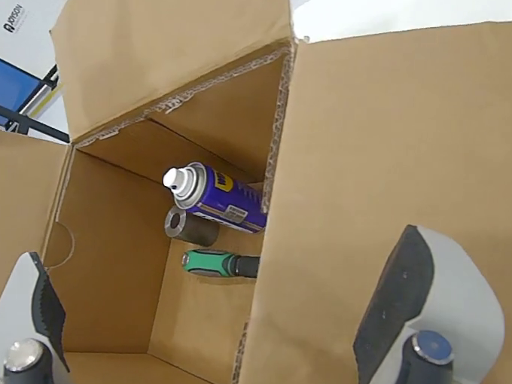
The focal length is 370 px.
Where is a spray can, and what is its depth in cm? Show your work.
Pixel: (201, 190)
Endpoints: (207, 218), (225, 175)
Apparent size = sqrt((225 - 207)^2 + (218 - 175)^2) = 47 px
Physical size: about 4.3 cm
Depth = focal length * physical size / apparent size = 370 * 4.3 / 47 = 33.9 cm
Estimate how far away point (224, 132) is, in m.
0.303
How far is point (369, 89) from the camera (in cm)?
16.2
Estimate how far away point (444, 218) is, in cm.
13.7
